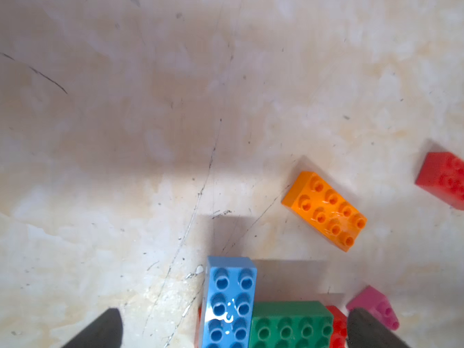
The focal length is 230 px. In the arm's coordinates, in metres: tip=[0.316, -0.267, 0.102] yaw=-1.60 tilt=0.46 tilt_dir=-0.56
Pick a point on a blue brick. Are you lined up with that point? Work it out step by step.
Blue brick: pixel (227, 290)
Where the gripper would land: (212, 269)
Gap right in the image ≈ 0.009 m
Gap up in the image ≈ -0.014 m
Image right, in the arm's axes = (cos(yaw), sin(yaw)) = (cos(-1.60), sin(-1.60)) = (-0.029, -1.000)
Image up, in the arm's axes = (-sin(yaw), cos(yaw)) = (1.000, -0.029)
Move = gap right × image right + gap up × image up = 0.009 × (-0.029, -1.000) + (-0.014) × (1.000, -0.029) = (-0.014, -0.009) m
Target = tip + move = (0.316, -0.267) + (-0.014, -0.009) = (0.302, -0.276) m
Distance to move = √((-0.014)² + (-0.009)²) = 0.017 m
Lined up (within 0.02 m)? 0.017 < 0.02, so yes
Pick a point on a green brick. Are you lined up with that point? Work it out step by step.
Green brick: pixel (292, 331)
Where the gripper would land: (212, 269)
Gap right in the image ≈ 0.054 m
Gap up in the image ≈ -0.047 m
Image right, in the arm's axes = (cos(yaw), sin(yaw)) = (cos(-1.60), sin(-1.60)) = (-0.029, -1.000)
Image up, in the arm's axes = (-sin(yaw), cos(yaw)) = (1.000, -0.029)
Move = gap right × image right + gap up × image up = 0.054 × (-0.029, -1.000) + (-0.047) × (1.000, -0.029) = (-0.049, -0.053) m
Target = tip + move = (0.316, -0.267) + (-0.049, -0.053) = (0.267, -0.320) m
Distance to move = √((-0.049)² + (-0.053)²) = 0.072 m
Lined up (within 0.02 m)? 0.072 ≥ 0.02, so no
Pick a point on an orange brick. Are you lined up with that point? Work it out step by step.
Orange brick: pixel (325, 210)
Where the gripper would land: (212, 269)
Gap right in the image ≈ 0.090 m
Gap up in the image ≈ 0.030 m
Image right, in the arm's axes = (cos(yaw), sin(yaw)) = (cos(-1.60), sin(-1.60)) = (-0.029, -1.000)
Image up, in the arm's axes = (-sin(yaw), cos(yaw)) = (1.000, -0.029)
Move = gap right × image right + gap up × image up = 0.090 × (-0.029, -1.000) + 0.030 × (1.000, -0.029) = (0.027, -0.091) m
Target = tip + move = (0.316, -0.267) + (0.027, -0.091) = (0.343, -0.358) m
Distance to move = √(0.027² + (-0.091)²) = 0.095 m
Lined up (within 0.02 m)? 0.095 ≥ 0.02, so no
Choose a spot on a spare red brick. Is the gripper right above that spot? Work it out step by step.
Spare red brick: pixel (455, 181)
Where the gripper would land: (212, 269)
Gap right in the image ≈ 0.217 m
Gap up in the image ≈ 0.048 m
Image right, in the arm's axes = (cos(yaw), sin(yaw)) = (cos(-1.60), sin(-1.60)) = (-0.029, -1.000)
Image up, in the arm's axes = (-sin(yaw), cos(yaw)) = (1.000, -0.029)
Move = gap right × image right + gap up × image up = 0.217 × (-0.029, -1.000) + 0.048 × (1.000, -0.029) = (0.042, -0.218) m
Target = tip + move = (0.316, -0.267) + (0.042, -0.218) = (0.358, -0.485) m
Distance to move = √(0.042² + (-0.218)²) = 0.222 m
Lined up (within 0.02 m)? 0.222 ≥ 0.02, so no
